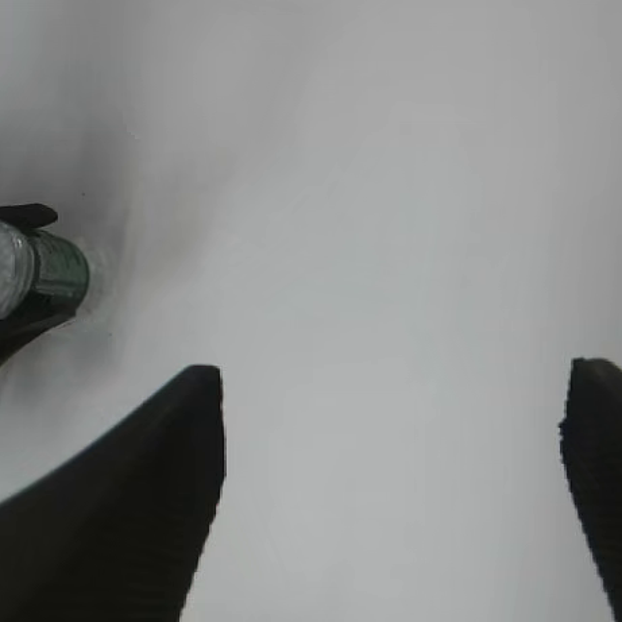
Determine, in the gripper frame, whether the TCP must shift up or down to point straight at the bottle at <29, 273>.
down

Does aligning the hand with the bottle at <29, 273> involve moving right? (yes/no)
no

